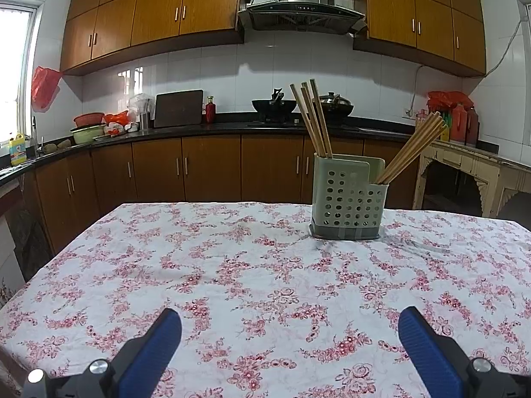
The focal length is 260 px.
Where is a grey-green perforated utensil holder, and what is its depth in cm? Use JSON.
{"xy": [347, 203], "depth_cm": 44.2}
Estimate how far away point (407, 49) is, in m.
1.471
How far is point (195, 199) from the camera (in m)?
1.647
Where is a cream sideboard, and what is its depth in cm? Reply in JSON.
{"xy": [500, 177], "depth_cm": 82.6}
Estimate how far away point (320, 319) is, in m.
0.286
